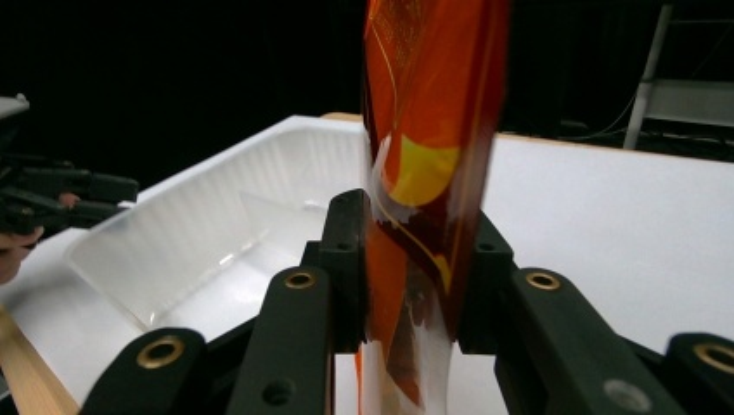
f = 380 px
Tell me the distance from the viewpoint to the point at [56, 73].
A: 56.9 cm
B: 91.3 cm
B

Camera distance of the point at [362, 320]?
A: 15.2 cm
B: 4.5 cm
C: 8.3 cm
D: 28.0 cm
C

How big is the depth gap between the point at [71, 327] and the point at [83, 275]?
A: 1.9 cm
B: 1.0 cm
C: 3.7 cm
D: 7.3 cm
D

So how far away from us is the point at [220, 388] in this picture?
A: 6.3 cm
B: 4.1 cm
A

how far the point at [83, 275] from the point at [438, 223]
A: 54.4 cm
B: 27.5 cm
B

Need depth of the point at [438, 223] from the camera.
A: 3.5 cm
B: 6.5 cm
C: 1.9 cm
B

Can you tell how far the point at [283, 114] is from the camera?
A: 93.4 cm
B: 147.9 cm
C: 59.0 cm
D: 234.0 cm
B

